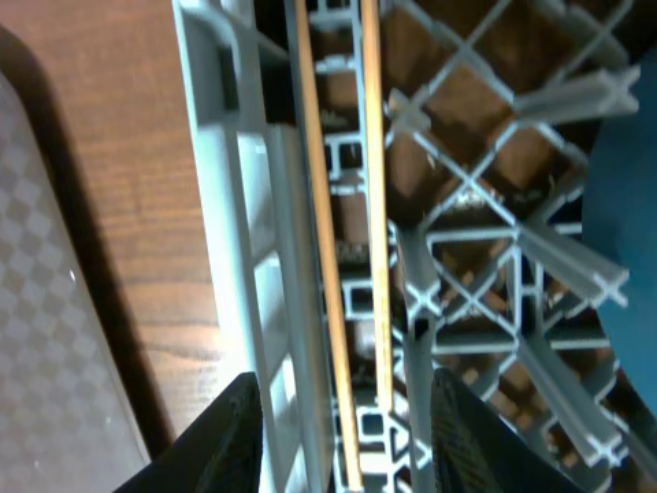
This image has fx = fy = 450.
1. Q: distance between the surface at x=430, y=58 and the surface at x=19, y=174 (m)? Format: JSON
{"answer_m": 0.214}
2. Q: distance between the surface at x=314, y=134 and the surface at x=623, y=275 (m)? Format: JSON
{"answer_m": 0.129}
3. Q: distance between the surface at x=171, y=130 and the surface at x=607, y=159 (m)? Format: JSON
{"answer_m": 0.190}
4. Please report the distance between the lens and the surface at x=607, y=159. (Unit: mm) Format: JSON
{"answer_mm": 144}
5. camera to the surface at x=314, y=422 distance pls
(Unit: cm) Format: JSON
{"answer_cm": 19.2}
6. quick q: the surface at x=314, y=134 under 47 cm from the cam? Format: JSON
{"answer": true}
